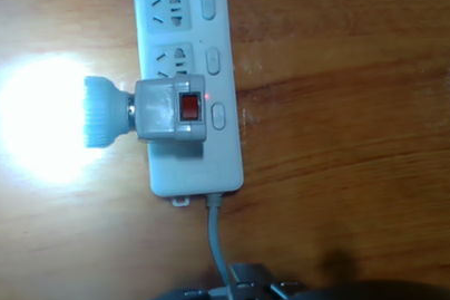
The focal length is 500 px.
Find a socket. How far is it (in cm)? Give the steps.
Pixel: (166, 1)
Edges: (146, 12), (189, 8)
Size in the image = √((189 − 146)² + (12 − 8)²) = 43 px
Actual size ≈ 3.3 cm
Depth = focal length × actual size / size in the image = 500 × 3.3 / 43 = 38.4 cm
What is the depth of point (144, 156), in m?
0.41
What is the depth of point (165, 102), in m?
0.32
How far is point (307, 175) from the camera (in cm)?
40.7
